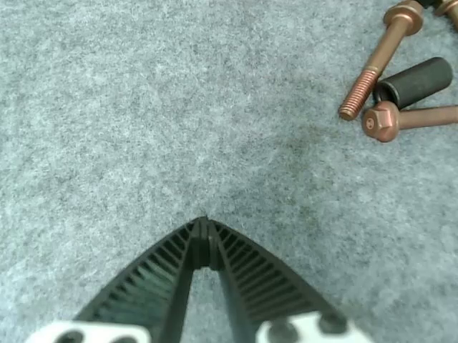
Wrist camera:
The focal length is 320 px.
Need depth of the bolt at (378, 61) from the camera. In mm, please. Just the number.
174

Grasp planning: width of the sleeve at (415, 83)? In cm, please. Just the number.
1.7

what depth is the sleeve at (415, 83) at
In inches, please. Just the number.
6.4

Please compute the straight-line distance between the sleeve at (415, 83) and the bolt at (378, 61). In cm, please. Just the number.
2.3

